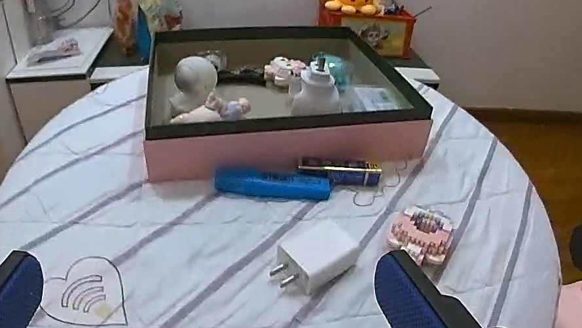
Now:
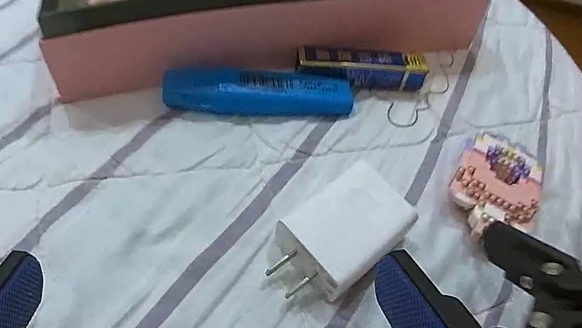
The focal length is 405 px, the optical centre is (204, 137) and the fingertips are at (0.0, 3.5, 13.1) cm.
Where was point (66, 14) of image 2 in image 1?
[159, 127]
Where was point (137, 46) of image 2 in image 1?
[200, 152]
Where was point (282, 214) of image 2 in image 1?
[282, 248]
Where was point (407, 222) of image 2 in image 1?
[353, 250]
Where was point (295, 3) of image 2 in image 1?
[300, 130]
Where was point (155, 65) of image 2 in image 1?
[211, 164]
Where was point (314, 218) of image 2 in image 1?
[298, 245]
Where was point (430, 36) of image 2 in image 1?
[389, 150]
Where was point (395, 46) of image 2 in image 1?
[362, 157]
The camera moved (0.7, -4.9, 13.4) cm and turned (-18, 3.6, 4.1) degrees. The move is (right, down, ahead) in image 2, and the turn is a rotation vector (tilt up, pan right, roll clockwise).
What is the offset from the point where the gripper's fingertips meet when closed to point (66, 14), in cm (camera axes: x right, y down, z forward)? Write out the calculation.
Match in image 1: (159, 127)
Lens distortion: too large to triangulate
Depth ~ 18.1 cm
Right of the camera ~ -6.7 cm
Down from the camera ~ -5.9 cm
Offset = (right, down, depth) - fingertips = (-6.7, -5.9, 18.1) - (0.0, 3.5, 13.1) = (-6.7, -9.4, 5.0) cm
Between the fingers? no
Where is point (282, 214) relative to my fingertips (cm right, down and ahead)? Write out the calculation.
Match in image 1: (282, 248)
Lens distortion: small
With the camera's turn undone = (282, 248) rotated by (18, -3.6, -4.1) degrees = (257, 113)
Parallax in y = 113 - 214 = -101 px
Pixels from centre = 113 - 137 = -24 px
Depth = (focal length * move down - pixels from centre * move ahead) / parallax = (405 * (-4.9) - (-24) * 13.4) / (-101) = (-1984.5 - (-321.6)) / (-101) = -1662.9 / (-101) = 16.5 cm
Right of the camera = (x - centre x) * depth / focal length = (282 - 204) * 16.5 / 405 = 3.2 cm
Down from the camera = (y - centre y) * depth / focal length = (214 - 137) * 16.5 / 405 = 3.1 cm
Offset = (right, down, depth) - fingertips = (3.2, 3.1, 16.5) - (0.0, 3.5, 13.1) = (3.2, -0.4, 3.4) cm
Between the fingers? no
